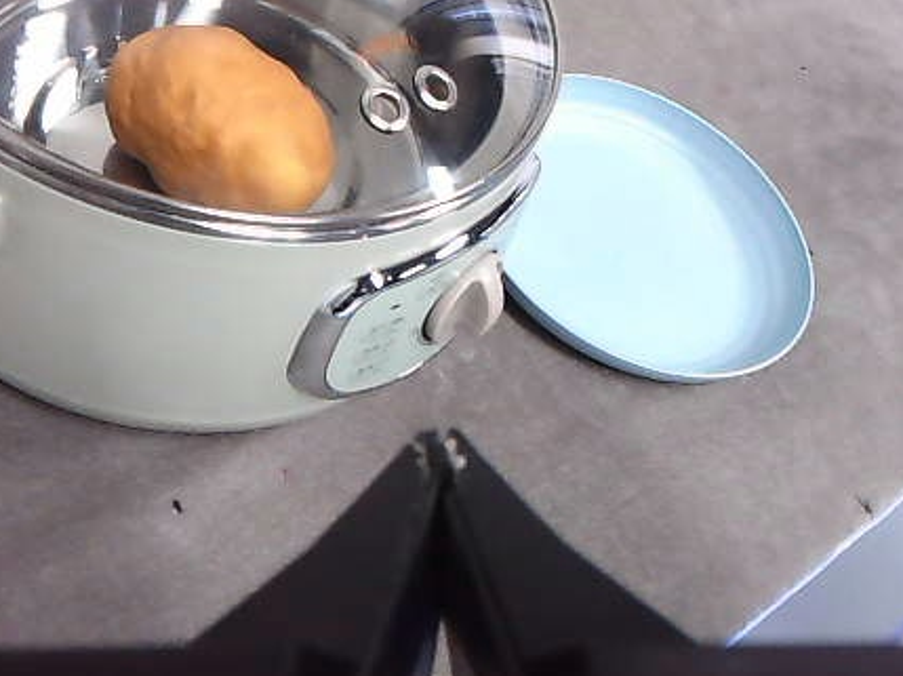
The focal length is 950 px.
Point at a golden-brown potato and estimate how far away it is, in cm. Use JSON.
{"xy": [219, 116], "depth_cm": 33.0}
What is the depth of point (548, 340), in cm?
45.1
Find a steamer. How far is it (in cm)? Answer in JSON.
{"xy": [171, 270], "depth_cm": 26.7}
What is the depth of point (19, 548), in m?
0.324
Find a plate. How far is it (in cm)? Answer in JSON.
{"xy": [657, 234], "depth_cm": 51.5}
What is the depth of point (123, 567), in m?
0.331
